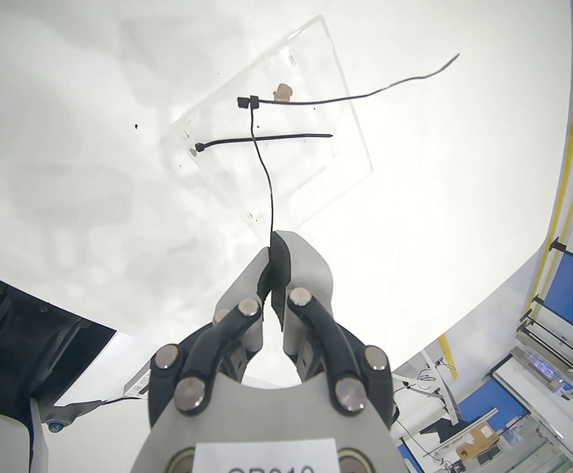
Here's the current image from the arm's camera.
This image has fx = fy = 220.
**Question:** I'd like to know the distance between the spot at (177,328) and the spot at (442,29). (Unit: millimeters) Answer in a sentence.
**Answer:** The spot at (442,29) lies at a distance from the spot at (177,328) of about 364 mm.

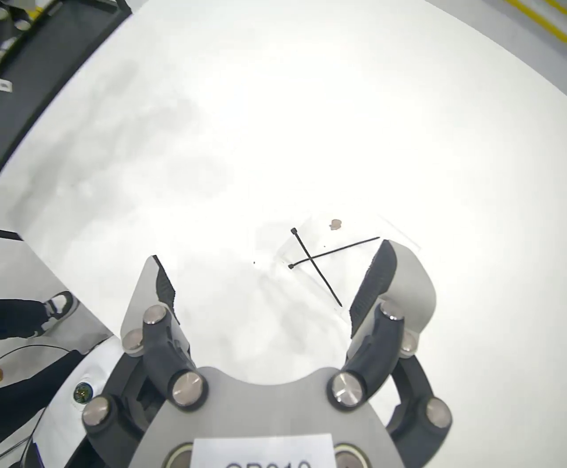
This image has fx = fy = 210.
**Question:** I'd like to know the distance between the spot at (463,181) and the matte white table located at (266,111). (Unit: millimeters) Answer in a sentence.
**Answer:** The matte white table located at (266,111) lies at a distance from the spot at (463,181) of about 251 mm.

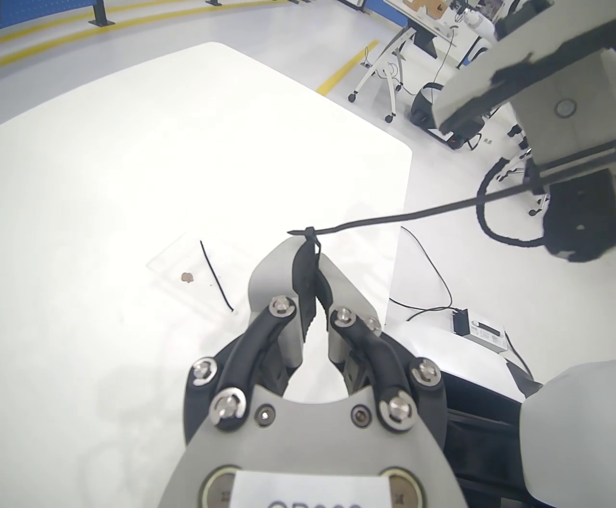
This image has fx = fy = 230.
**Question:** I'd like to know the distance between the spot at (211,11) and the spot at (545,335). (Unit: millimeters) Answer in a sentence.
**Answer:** The spot at (545,335) lies at a distance from the spot at (211,11) of about 4116 mm.

